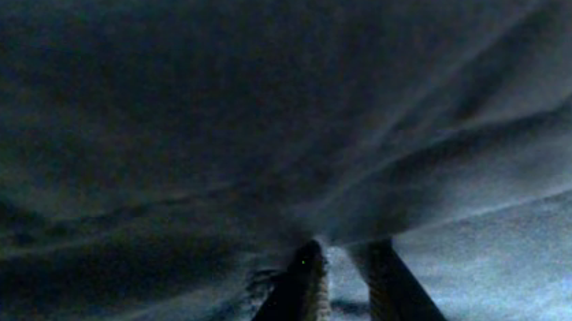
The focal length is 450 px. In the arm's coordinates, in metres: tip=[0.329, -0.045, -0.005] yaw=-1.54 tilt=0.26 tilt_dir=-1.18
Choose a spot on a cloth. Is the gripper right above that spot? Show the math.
Cloth: at (455, 71)
Going straight down, the gripper lands at: (333, 243)
Error right in the image ≈ 0.028 m
Error up in the image ≈ 0.039 m
Image right, in the arm's axes = (cos(yaw), sin(yaw)) = (cos(-1.54), sin(-1.54)) = (0.031, -1.000)
Image up, in the arm's axes = (-sin(yaw), cos(yaw)) = (1.000, 0.031)
Move = error right × image right + error up × image up = 0.028 × (0.031, -1.000) + 0.039 × (1.000, 0.031) = (0.040, -0.027) m
New position = tip + move = (0.329, -0.045) + (0.040, -0.027) = (0.369, -0.072) m
Distance to move = √(0.040² + (-0.027)²) = 0.048 m
Lined up (within 0.02 m)? 0.048 ≥ 0.02, so no
